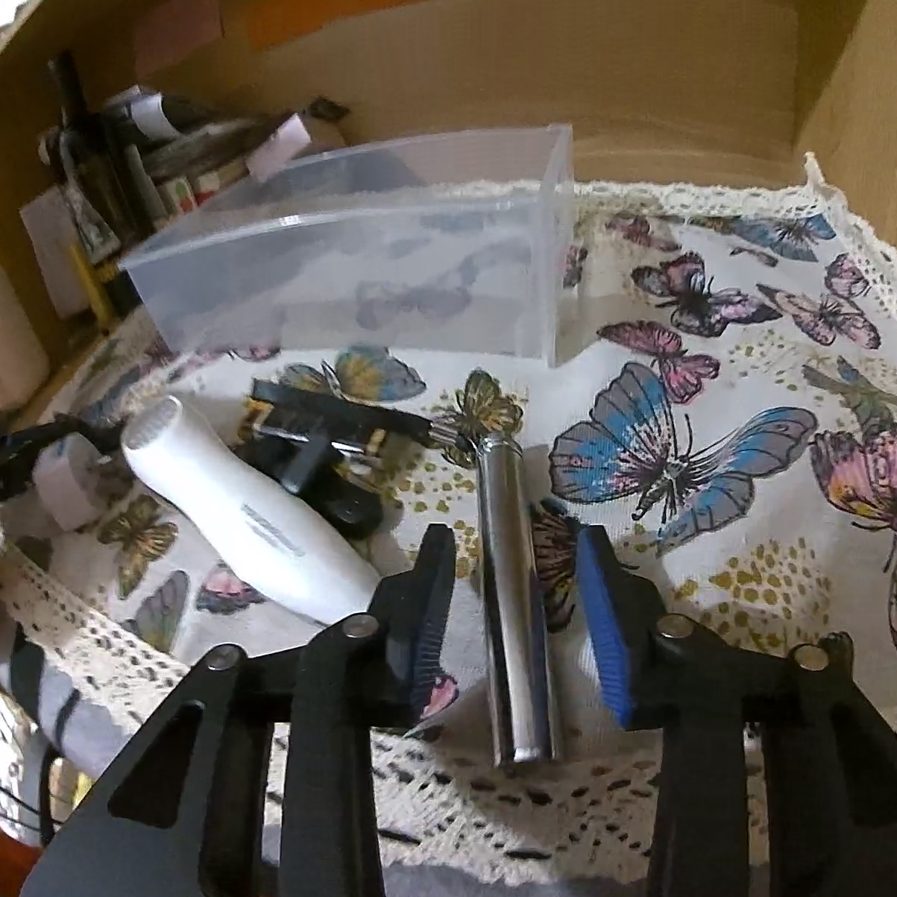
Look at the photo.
Which direction, right or left, gets the silver metal tube over to the cloth at pixel <787, 440>?

Right

With respect to the picture, does the cloth at pixel <787, 440> head down or up to reach the silver metal tube?

Down

Is the silver metal tube under 4 cm across?

Yes

